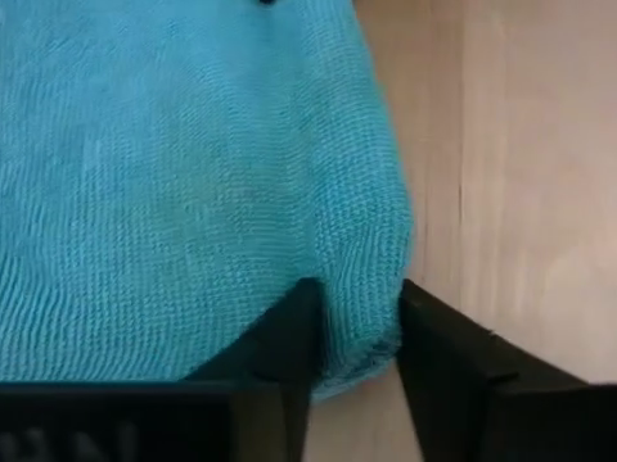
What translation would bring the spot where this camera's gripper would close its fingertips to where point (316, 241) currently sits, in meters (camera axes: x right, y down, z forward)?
(-0.009, -0.017, 0.003)

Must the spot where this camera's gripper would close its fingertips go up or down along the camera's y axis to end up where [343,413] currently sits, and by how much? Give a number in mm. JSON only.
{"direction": "down", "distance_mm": 25}

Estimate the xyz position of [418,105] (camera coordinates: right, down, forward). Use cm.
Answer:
(3.2, -3.6, 11.9)

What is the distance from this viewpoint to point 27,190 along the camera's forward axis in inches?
4.86

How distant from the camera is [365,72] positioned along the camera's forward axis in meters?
0.119

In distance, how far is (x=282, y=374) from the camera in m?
0.063

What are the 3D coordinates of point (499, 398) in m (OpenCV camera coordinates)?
(0.026, 0.023, 0.055)

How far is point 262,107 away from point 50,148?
0.216 ft

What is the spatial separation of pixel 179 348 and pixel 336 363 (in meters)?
0.042

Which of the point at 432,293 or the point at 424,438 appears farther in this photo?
the point at 432,293

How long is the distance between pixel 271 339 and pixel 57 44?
5.00 inches

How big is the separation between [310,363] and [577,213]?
0.078m

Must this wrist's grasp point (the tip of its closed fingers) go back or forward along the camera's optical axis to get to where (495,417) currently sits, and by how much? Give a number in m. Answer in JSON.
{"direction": "back", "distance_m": 0.054}

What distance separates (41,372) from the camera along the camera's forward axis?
108 millimetres

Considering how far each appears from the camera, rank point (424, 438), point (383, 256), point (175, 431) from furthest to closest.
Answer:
point (383, 256) > point (424, 438) > point (175, 431)

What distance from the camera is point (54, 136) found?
128 millimetres

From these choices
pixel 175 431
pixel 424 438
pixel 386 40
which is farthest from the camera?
pixel 386 40

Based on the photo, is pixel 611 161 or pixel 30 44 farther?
pixel 30 44

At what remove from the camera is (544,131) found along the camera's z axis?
0.371 ft

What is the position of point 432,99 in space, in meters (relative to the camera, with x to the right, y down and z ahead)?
(0.036, -0.038, 0.120)

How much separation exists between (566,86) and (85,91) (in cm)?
14.5

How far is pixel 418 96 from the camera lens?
0.394 ft

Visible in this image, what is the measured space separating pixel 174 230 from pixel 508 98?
10.3 cm

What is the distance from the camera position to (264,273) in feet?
0.380

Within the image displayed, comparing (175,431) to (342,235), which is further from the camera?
(342,235)

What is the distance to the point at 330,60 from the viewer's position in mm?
121

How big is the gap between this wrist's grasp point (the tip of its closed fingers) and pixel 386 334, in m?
0.014
